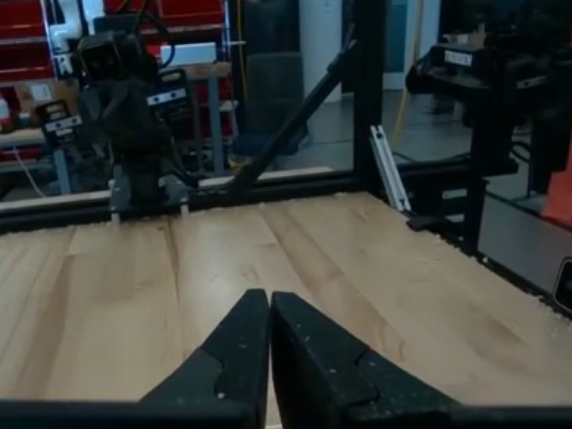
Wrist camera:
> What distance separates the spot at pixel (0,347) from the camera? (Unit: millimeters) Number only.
409
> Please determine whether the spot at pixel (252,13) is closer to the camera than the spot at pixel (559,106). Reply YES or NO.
NO
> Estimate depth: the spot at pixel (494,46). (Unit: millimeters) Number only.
751
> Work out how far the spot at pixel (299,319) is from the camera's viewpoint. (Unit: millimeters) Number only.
88
